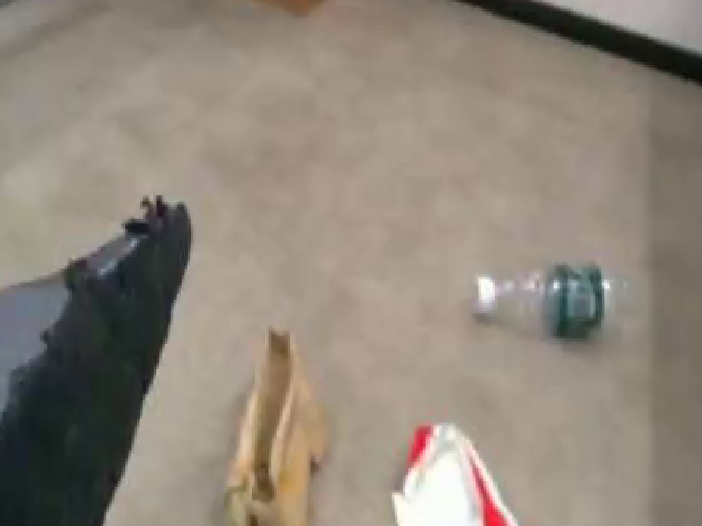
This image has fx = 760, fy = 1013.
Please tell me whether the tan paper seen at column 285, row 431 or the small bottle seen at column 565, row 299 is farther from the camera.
The small bottle.
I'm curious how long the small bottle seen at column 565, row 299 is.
16.1 centimeters.
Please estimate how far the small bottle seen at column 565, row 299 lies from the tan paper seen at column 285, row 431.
36.7 centimeters.
